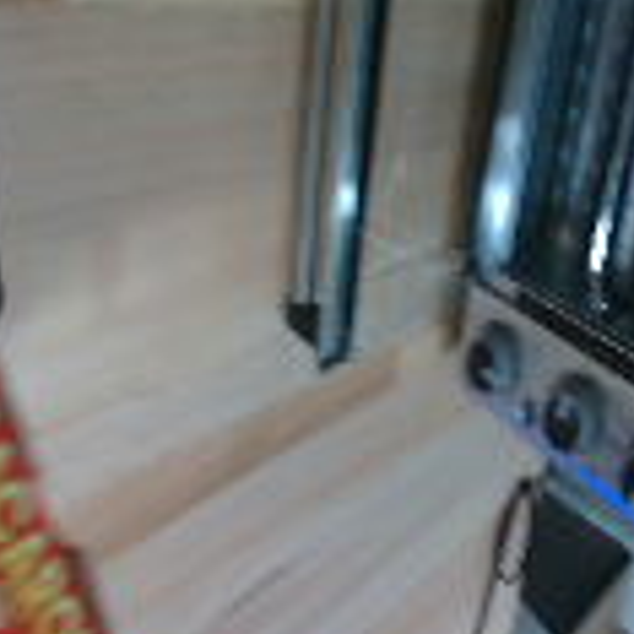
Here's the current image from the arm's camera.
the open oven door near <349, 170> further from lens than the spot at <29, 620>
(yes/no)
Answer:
yes
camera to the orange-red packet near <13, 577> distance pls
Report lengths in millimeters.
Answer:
153
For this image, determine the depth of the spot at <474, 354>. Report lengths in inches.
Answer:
21.1
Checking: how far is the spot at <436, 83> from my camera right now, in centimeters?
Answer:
46.3
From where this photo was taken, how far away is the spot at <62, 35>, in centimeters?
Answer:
29.3
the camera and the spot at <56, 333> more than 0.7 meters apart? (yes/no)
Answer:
no
